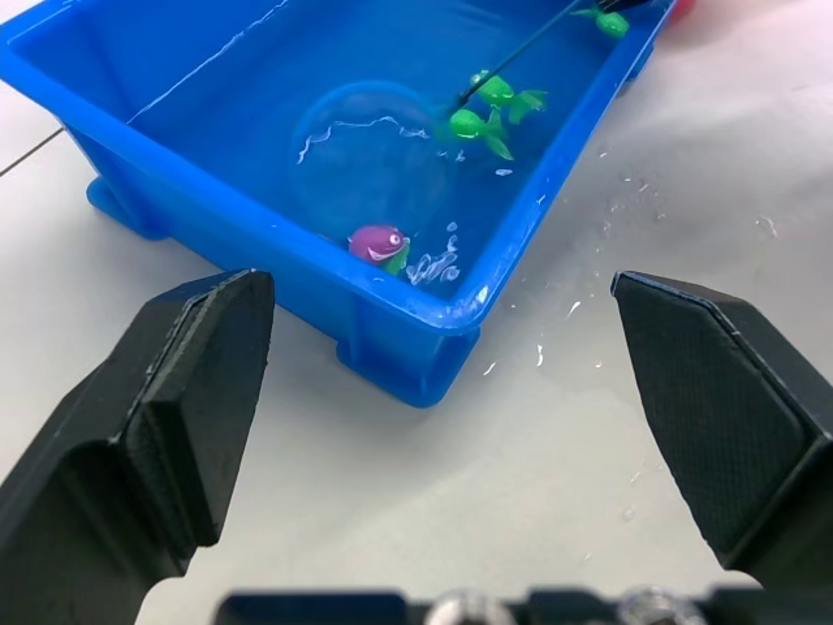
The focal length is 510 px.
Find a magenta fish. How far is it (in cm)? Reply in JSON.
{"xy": [374, 244], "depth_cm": 21.7}
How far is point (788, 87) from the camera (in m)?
0.331
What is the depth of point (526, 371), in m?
0.220
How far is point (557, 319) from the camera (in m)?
0.233
